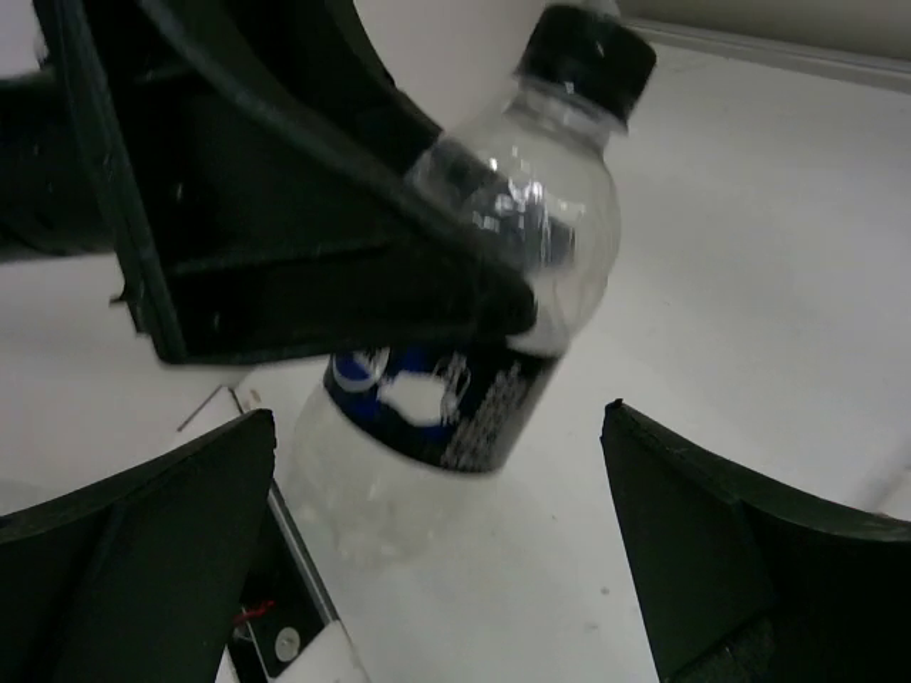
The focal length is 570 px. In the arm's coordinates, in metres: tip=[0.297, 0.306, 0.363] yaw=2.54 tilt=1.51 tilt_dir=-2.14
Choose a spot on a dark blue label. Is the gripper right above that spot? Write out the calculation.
Dark blue label: at (450, 409)
Going straight down, the gripper lands at: (438, 418)
Offset right in the image ≈ 0.008 m
Offset up in the image ≈ -0.002 m
Image right, in the arm's axes = (cos(yaw), sin(yaw)) = (cos(2.54), sin(2.54)) = (-0.824, 0.566)
Image up, in the arm's axes = (-sin(yaw), cos(yaw)) = (-0.566, -0.824)
Move = offset right × image right + offset up × image up = 0.008 × (-0.824, 0.566) + (-0.002) × (-0.566, -0.824) = (-0.005, 0.006) m
Target = tip + move = (0.297, 0.306) + (-0.005, 0.006) = (0.292, 0.312) m
Length of the move = √((-0.005)² + 0.006²) = 0.008 m
Lined up (within 0.02 m)? 0.008 < 0.02, so yes
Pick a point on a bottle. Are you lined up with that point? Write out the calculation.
Bottle: at (403, 426)
Going straight down, the gripper lands at: (438, 418)
Offset right in the image ≈ -0.006 m
Offset up in the image ≈ -0.004 m
Image right, in the arm's axes = (cos(yaw), sin(yaw)) = (cos(2.54), sin(2.54)) = (-0.824, 0.566)
Image up, in the arm's axes = (-sin(yaw), cos(yaw)) = (-0.566, -0.824)
Move = offset right × image right + offset up × image up = -0.006 × (-0.824, 0.566) + (-0.004) × (-0.566, -0.824) = (0.007, 0.000) m
Target = tip + move = (0.297, 0.306) + (0.007, 0.000) = (0.304, 0.306) m
Length of the move = √(0.007² + 0.000²) = 0.007 m
Lined up (within 0.02 m)? 0.007 < 0.02, so yes
